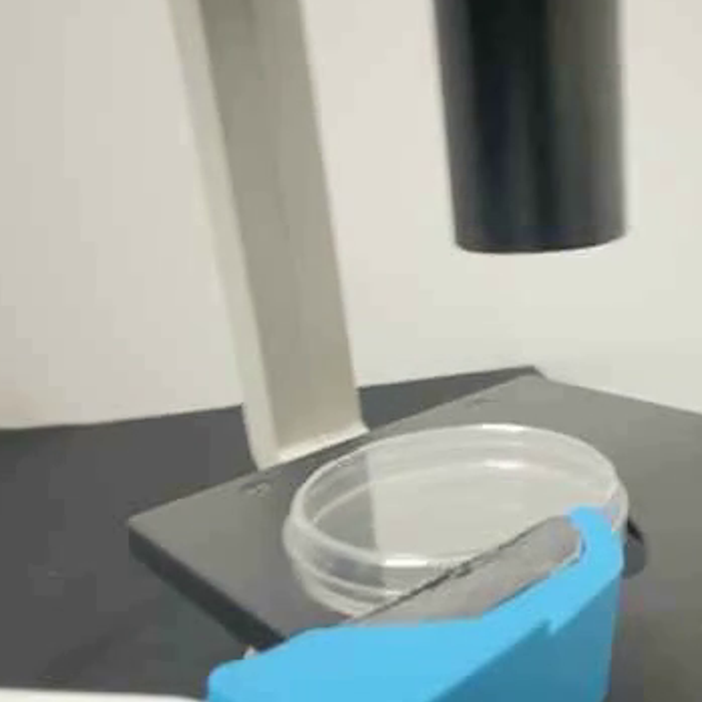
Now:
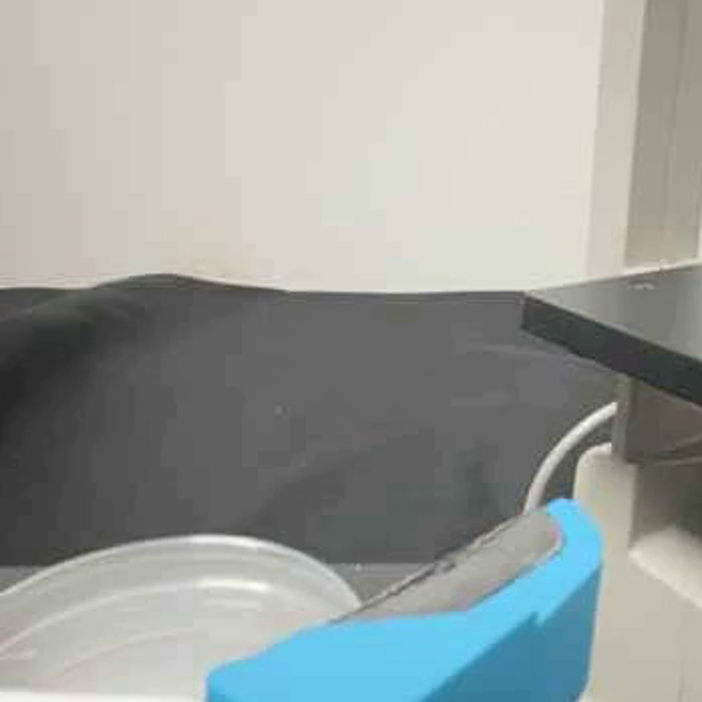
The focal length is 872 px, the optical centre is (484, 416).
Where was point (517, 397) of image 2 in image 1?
hidden
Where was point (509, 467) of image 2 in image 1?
hidden
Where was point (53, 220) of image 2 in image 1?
out of view
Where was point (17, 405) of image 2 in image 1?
out of view
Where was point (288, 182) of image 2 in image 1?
[61, 317]
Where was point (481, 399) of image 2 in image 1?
hidden
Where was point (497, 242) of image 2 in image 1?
hidden
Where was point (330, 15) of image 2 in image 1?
[78, 150]
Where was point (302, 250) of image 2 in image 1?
[88, 382]
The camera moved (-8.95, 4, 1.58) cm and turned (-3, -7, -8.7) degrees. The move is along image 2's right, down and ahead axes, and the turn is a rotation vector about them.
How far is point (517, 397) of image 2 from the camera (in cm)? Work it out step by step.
Same point in image 1: hidden, so can't triangulate
Depth ≈ 66.3 cm
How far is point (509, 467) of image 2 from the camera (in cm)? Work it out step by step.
Same point in image 1: hidden, so can't triangulate
Depth ≈ 55.1 cm
